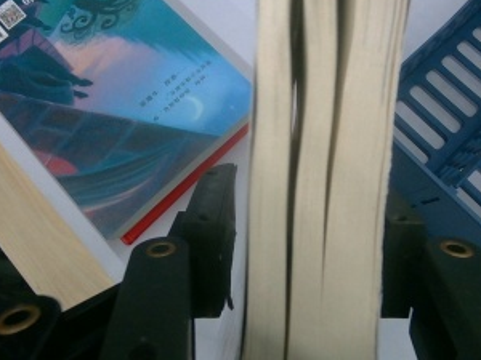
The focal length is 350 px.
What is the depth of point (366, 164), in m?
0.063
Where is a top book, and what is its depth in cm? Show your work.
Location: (119, 95)
Opposite edges: (30, 146), (183, 19)
Span in the image = sqrt((183 - 30)**2 + (146 - 19)**2) = 199 px
Physical span ~ 16.6 cm
Depth = focal length * physical span / span in the image = 350 * 16.6 / 199 = 29.2 cm
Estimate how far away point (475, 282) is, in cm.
6.0
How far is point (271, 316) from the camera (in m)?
0.086
